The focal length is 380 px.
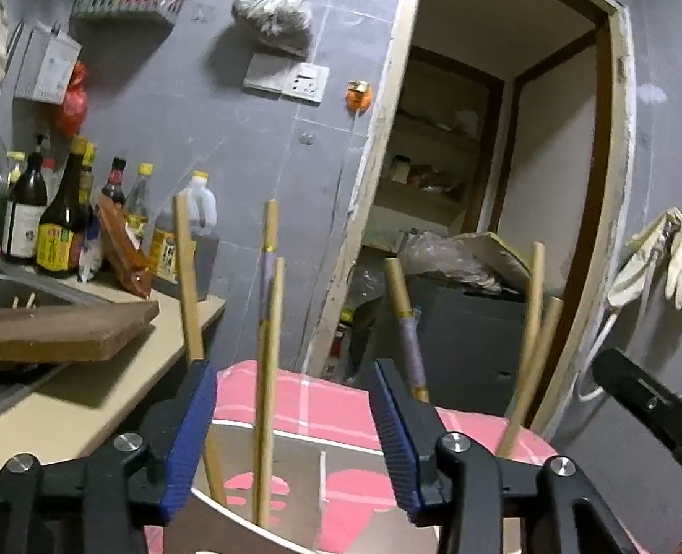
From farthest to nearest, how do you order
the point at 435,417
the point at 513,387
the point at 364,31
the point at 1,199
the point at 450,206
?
the point at 450,206 → the point at 513,387 → the point at 364,31 → the point at 1,199 → the point at 435,417

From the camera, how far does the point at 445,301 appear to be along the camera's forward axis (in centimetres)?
122.7

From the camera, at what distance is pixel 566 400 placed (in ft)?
3.00

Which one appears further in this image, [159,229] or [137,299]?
[159,229]

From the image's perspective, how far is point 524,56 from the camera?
1.68 meters

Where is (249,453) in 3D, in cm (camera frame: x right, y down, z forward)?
(-4.1, 8.4, 16.4)

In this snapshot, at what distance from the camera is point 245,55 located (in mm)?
718

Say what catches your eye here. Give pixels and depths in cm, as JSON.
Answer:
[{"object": "chopstick", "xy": [267, 381], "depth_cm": 16.4}]

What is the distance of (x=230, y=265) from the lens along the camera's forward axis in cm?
79.0

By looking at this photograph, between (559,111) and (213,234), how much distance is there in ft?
5.26

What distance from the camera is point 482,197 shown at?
2.04m

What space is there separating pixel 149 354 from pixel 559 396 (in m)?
1.04

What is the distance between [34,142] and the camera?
611mm

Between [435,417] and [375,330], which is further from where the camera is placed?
[375,330]

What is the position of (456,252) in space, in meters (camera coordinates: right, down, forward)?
(0.428, -0.087, 1.359)

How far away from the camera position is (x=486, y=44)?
1797 millimetres

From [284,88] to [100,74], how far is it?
18.20 inches

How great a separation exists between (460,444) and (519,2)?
1.92 metres
